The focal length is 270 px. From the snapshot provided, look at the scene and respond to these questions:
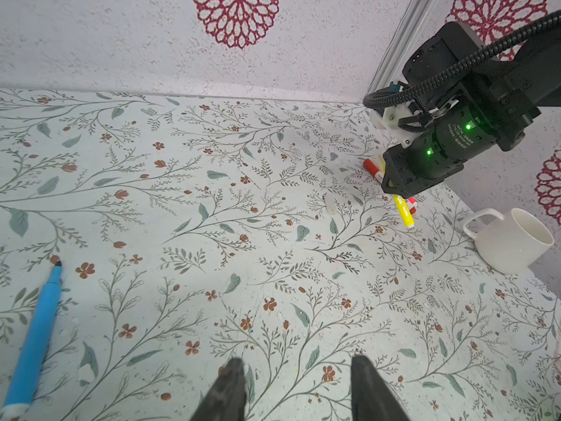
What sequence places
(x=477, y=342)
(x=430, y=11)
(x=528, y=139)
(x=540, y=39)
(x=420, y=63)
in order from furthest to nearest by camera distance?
(x=430, y=11) → (x=528, y=139) → (x=477, y=342) → (x=420, y=63) → (x=540, y=39)

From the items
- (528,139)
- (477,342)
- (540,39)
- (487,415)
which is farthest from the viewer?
(528,139)

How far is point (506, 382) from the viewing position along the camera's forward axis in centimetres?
34.6

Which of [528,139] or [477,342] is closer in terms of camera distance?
[477,342]

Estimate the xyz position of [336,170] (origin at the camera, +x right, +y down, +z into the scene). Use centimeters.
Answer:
(11.1, -7.4, 54.4)

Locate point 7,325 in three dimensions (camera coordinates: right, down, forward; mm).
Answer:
(-237, 95, 257)

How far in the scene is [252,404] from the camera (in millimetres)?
262

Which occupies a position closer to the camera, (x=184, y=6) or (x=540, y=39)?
(x=540, y=39)

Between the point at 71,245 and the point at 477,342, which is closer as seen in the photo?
the point at 71,245

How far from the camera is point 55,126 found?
417mm

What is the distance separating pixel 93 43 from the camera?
1.585ft

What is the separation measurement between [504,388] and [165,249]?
46.9 centimetres

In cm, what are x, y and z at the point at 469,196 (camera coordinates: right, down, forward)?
(47.1, -3.2, 64.8)

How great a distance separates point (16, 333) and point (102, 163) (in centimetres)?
21.5

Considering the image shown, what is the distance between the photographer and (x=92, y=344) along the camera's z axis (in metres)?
0.263

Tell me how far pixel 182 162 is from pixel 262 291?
0.232 m

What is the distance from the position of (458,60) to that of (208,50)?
0.468 m

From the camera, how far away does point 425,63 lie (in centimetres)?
28.2

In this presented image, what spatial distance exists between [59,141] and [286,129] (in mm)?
371

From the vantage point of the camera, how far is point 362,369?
0.078m

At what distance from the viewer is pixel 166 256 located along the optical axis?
13.17 inches

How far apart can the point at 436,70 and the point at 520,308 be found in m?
0.422

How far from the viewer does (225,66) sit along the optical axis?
602 mm
